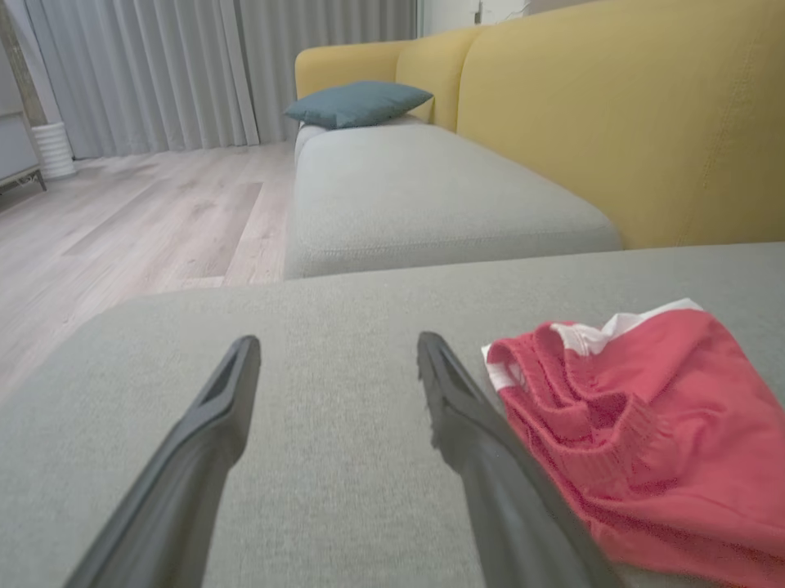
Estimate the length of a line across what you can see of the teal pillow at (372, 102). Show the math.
Real size: about 64.3 cm
Edge pixels: (285, 113), (431, 95)
Apparent size = sqrt((431 - 285)^2 + (113 - 95)^2) = 147 px
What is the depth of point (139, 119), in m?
3.423
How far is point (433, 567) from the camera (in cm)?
19.1
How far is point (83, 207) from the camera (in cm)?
217.7
